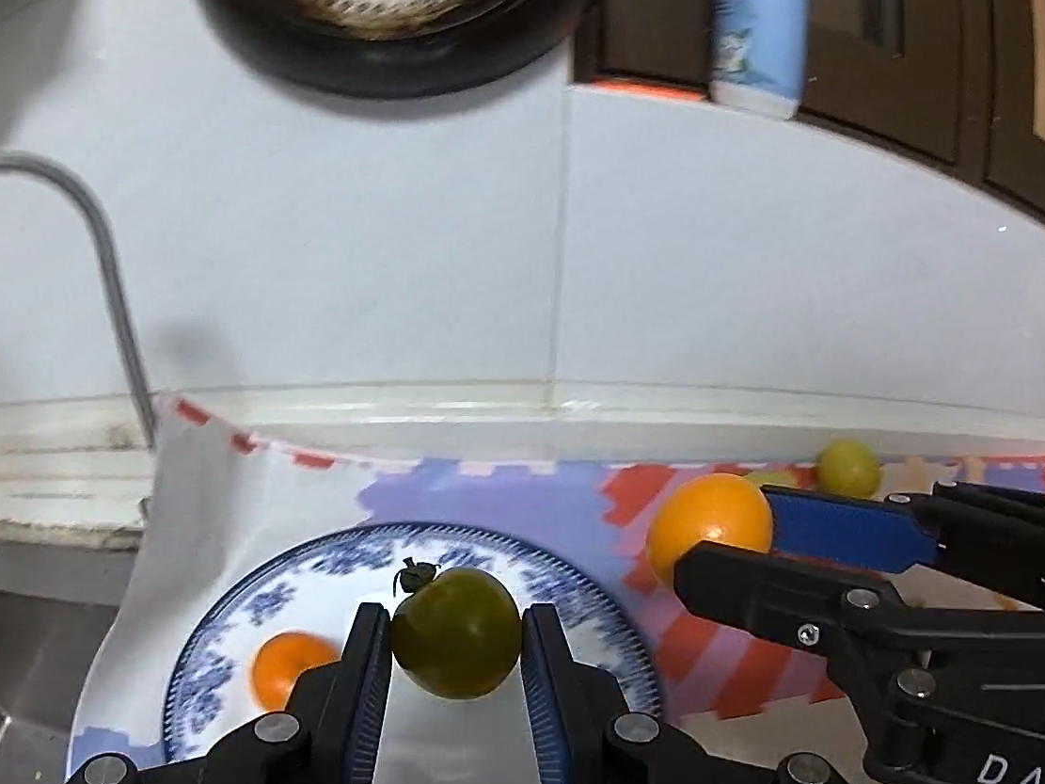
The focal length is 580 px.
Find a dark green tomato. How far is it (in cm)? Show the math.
Location: (453, 633)
Edges: (449, 698), (462, 567)
Span in pixels = √((462 − 449)² + (698 − 567)²) = 132 px
Actual span ≈ 2.8 cm
Depth = focal length × actual span / span in pixels = 580 × 2.8 / 132 = 12.3 cm
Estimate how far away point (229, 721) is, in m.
0.221
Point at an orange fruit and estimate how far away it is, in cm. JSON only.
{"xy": [725, 510], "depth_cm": 13.5}
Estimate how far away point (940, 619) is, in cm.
7.1
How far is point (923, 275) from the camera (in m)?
0.302
